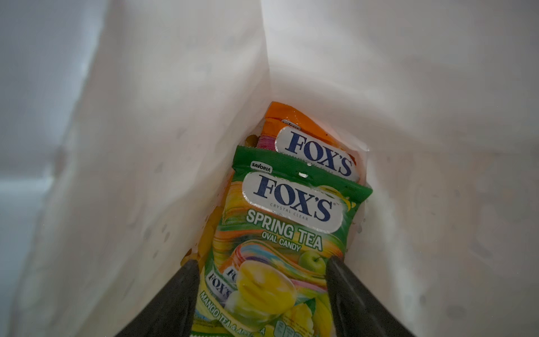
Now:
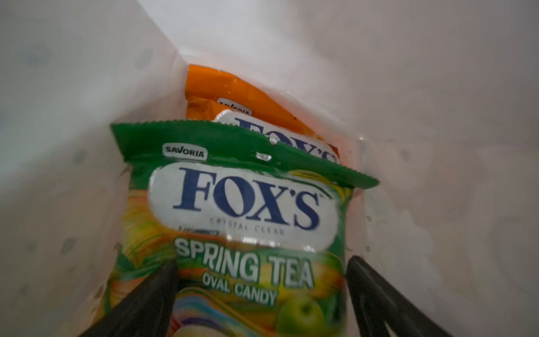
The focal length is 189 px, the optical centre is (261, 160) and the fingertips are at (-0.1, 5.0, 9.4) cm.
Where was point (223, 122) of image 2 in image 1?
[283, 142]
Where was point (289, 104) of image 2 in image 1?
[325, 126]
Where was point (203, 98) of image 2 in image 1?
[274, 119]
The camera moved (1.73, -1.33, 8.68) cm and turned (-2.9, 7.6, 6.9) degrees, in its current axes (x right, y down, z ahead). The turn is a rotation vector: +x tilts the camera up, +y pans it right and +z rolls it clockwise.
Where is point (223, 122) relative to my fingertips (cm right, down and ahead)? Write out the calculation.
Same point in image 1: (283, 142)
Lens distortion: small
With the camera's turn undone = (283, 142) rotated by (2.9, -7.6, -6.9) degrees = (255, 131)
Parallax in x = 255 - 223 = 32 px
Pixels from centre = 255 - 261 = -6 px
Depth = (focal length * move right - pixels from centre * move ahead) / parallax = (189 * 1.73 - (-6) * 8.68) / 32 = (326.97 - (-52.08)) / 32 = 379.05 / 32 = 11.8 cm
Right of the camera: about -2.4 cm
Down from the camera: about -2.2 cm
From the fingertips = (right, down, depth) - fingertips = (-2.4, -2.2, 11.8) - (-0.1, 5.0, 9.4) = (-2.3, -7.2, 2.4) cm
Is that point where the fingertips would close? no
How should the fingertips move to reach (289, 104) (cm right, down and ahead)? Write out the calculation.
Same point in image 1: (325, 126)
Lens distortion: small, but non-square pixels can throw off triangulation
Estimated depth: about 12.0 cm
Right of the camera: about 1.8 cm
Down from the camera: about -3.3 cm
From the fingertips = (right, down, depth) - fingertips = (1.8, -3.3, 12.0) - (-0.1, 5.0, 9.4) = (1.9, -8.3, 2.6) cm
Is that point where the fingertips would close? no
